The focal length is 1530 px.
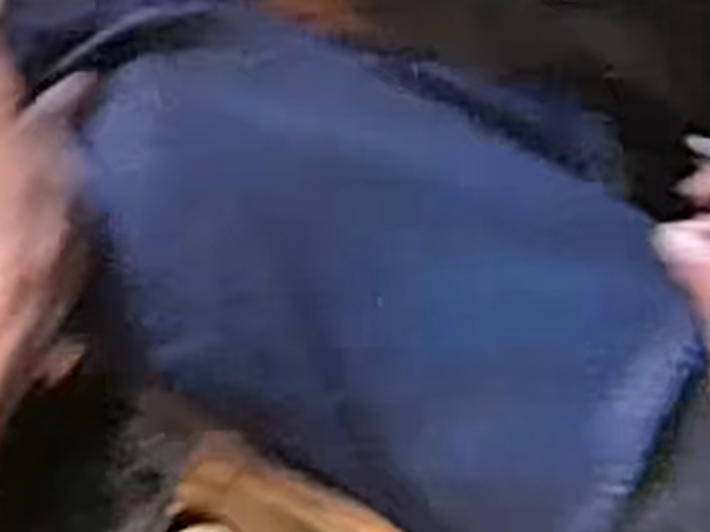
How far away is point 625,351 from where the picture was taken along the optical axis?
2.100 feet

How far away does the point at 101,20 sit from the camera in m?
0.66

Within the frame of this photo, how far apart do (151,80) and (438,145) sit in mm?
124

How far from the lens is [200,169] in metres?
0.63

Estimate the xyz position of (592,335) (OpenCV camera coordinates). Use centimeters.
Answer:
(9.8, 2.9, 63.8)

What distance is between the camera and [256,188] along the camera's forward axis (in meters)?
0.63

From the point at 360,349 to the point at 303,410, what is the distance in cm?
3.4

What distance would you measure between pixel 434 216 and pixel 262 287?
7.7 cm

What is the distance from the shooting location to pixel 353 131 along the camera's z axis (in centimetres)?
64.0

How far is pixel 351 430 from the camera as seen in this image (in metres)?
0.62

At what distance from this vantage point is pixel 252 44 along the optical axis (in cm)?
66.2

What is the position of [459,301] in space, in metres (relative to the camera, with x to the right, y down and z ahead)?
(0.043, 0.015, 0.632)

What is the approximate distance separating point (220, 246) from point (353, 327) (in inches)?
2.49

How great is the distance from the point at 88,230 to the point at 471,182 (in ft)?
0.53

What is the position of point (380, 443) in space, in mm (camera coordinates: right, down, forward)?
(10, 72, 624)

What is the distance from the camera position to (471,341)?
0.63m

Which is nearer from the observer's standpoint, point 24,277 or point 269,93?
point 24,277

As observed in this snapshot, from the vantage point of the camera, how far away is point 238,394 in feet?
2.05

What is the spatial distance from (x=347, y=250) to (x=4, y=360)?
0.521ft

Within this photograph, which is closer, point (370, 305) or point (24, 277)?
point (24, 277)

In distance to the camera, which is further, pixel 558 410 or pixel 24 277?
pixel 558 410
